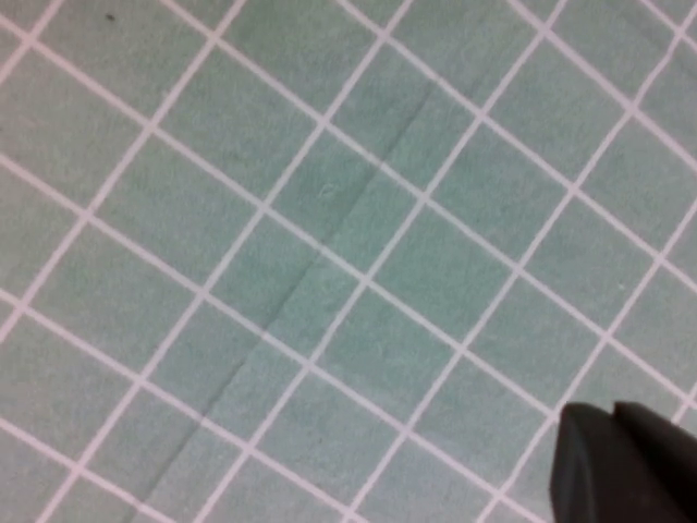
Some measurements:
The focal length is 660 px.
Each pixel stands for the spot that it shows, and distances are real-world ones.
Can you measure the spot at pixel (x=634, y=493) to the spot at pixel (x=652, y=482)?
0.006 meters

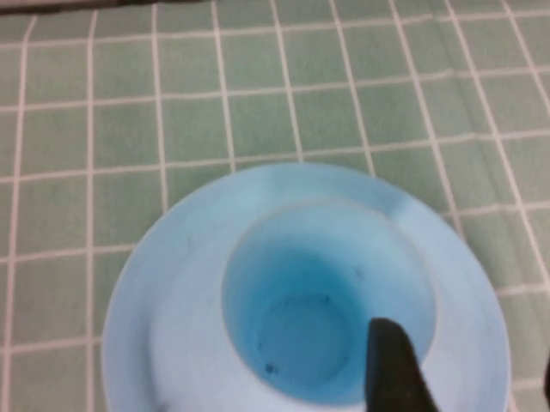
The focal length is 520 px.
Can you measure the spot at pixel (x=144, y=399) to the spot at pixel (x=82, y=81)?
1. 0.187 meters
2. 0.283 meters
1

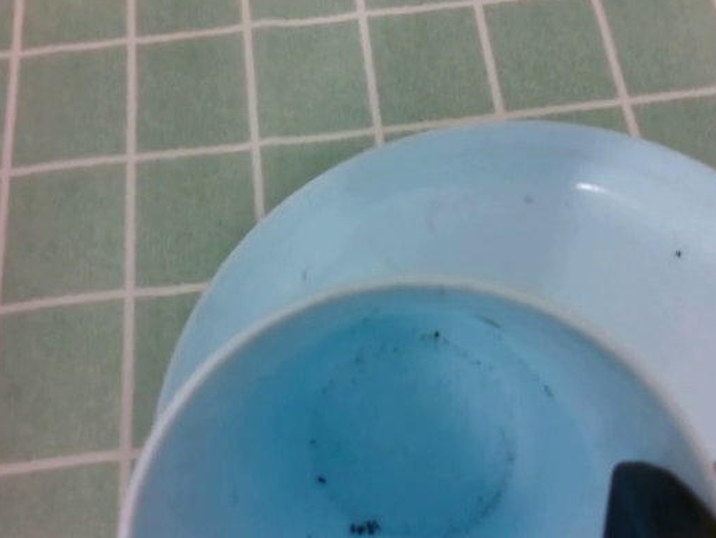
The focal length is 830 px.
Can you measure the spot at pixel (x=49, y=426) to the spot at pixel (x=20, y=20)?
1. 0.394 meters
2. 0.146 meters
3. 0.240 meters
2

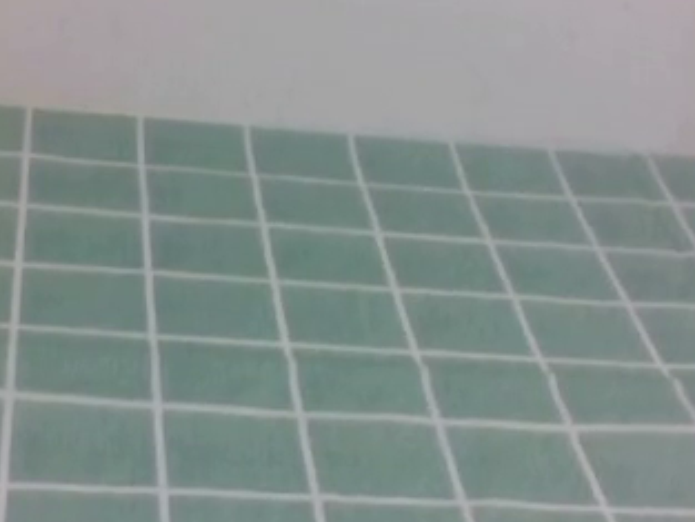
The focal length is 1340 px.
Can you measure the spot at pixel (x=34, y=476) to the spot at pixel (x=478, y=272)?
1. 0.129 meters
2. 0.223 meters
2

